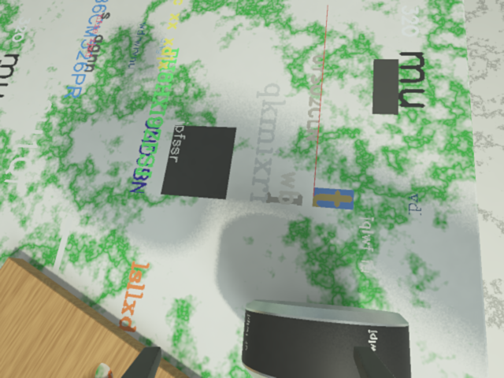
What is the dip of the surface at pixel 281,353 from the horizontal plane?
Approx. 26°.
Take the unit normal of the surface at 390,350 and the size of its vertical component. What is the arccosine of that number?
Approx. 40°.
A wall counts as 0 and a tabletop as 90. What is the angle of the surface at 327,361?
Approx. 87°.
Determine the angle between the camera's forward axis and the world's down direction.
Approx. 20°.
